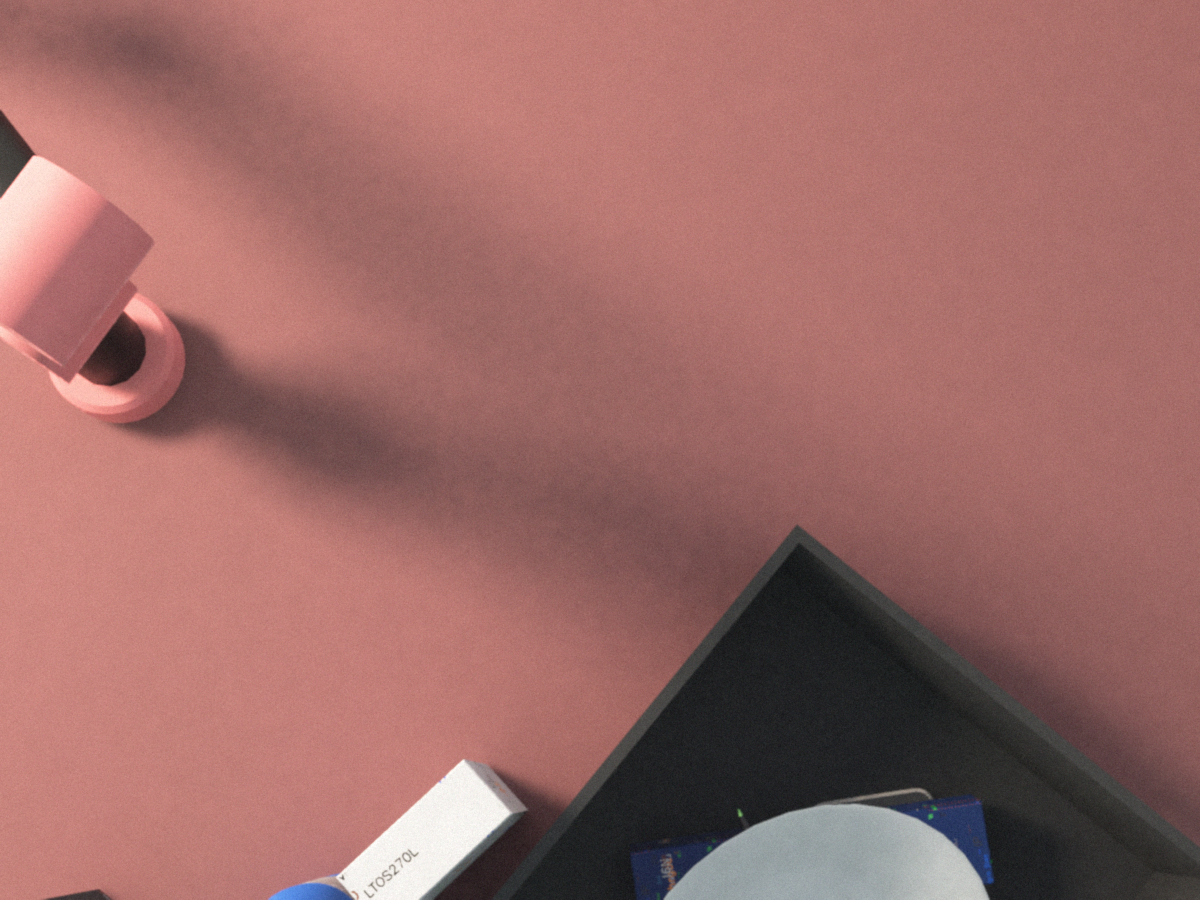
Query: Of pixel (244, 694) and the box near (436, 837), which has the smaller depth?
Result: box near (436, 837)
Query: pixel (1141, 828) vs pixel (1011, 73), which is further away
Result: pixel (1011, 73)
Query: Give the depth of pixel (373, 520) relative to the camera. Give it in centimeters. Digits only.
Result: 110.0
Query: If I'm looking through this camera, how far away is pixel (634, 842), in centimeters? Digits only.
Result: 105.8
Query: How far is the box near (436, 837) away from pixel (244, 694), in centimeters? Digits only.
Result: 23.3
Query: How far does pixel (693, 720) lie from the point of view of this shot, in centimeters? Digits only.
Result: 107.2
